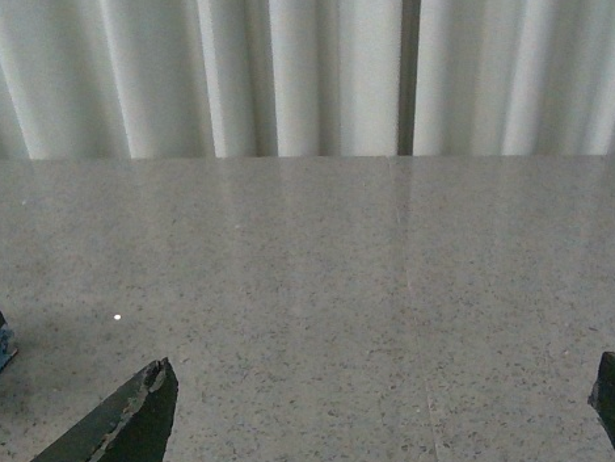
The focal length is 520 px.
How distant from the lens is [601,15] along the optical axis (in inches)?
24.31

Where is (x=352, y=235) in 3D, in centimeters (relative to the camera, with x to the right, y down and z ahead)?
(4.2, 0.5, 49.4)

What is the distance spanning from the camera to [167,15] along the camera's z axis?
66.1 cm

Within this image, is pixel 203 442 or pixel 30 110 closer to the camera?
pixel 203 442

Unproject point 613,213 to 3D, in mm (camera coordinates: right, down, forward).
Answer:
(312, -18, 519)

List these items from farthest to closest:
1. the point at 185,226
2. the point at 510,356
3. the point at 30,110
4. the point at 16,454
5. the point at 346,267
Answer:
the point at 30,110
the point at 185,226
the point at 346,267
the point at 510,356
the point at 16,454

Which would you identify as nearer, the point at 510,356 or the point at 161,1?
the point at 510,356

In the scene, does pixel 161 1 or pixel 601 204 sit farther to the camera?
pixel 161 1

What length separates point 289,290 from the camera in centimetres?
41.4

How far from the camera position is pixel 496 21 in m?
0.630

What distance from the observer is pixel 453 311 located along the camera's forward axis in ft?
1.251

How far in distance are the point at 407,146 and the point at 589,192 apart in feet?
0.785

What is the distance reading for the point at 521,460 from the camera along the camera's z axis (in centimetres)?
26.5

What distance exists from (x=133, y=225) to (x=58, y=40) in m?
0.315

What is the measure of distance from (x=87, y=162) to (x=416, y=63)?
440 millimetres

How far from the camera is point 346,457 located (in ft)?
0.891

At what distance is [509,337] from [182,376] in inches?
8.71

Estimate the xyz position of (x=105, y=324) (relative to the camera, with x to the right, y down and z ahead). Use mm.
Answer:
(-147, 69, 384)

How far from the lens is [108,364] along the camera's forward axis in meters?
0.344

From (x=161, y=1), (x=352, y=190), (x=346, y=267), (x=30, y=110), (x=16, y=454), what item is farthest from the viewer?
(x=30, y=110)

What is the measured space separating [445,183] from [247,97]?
0.280 m

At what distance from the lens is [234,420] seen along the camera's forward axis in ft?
0.975

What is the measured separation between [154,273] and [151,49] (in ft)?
1.148
